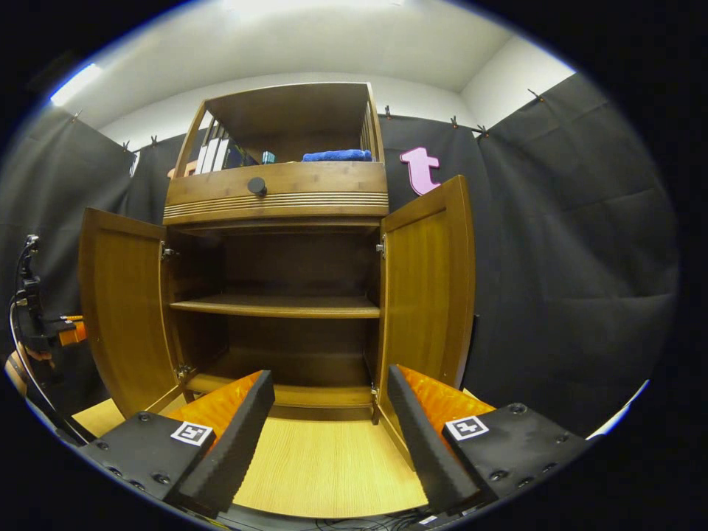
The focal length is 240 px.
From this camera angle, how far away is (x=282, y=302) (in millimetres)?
621

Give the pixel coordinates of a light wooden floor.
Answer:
[324,472]

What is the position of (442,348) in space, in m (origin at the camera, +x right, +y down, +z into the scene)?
(0.115, 0.117, 0.268)

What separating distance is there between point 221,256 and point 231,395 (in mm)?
826

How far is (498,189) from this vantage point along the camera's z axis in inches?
39.43

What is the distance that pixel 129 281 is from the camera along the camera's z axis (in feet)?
1.056

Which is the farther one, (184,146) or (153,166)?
(153,166)

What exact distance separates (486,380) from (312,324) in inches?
36.53

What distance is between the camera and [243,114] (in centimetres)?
65.4

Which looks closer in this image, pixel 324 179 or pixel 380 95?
pixel 324 179

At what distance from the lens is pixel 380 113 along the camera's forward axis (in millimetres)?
1022

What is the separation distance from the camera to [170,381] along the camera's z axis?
0.400 metres

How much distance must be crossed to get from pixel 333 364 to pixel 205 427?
2.753 ft

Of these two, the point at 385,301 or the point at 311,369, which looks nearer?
the point at 385,301

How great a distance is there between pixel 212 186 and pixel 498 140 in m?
1.411

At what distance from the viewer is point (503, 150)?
952 millimetres

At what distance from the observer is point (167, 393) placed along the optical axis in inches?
14.48

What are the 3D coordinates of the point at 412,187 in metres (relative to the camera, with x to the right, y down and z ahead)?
(0.269, -0.391, 0.981)
